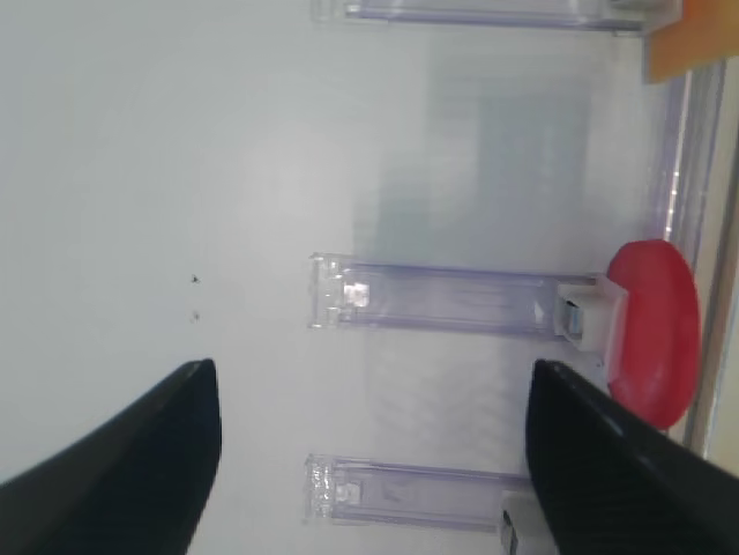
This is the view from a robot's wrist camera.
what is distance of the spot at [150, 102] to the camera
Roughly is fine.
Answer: It's about 28 centimeters away.
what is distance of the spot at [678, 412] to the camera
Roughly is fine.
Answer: It's about 22 centimeters away.
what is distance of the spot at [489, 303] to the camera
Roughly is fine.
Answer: It's about 29 centimeters away.
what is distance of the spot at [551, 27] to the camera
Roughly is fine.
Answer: It's about 27 centimeters away.
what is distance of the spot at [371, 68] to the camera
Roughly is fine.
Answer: It's about 28 centimeters away.
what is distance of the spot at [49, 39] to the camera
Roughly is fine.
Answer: It's about 28 centimeters away.
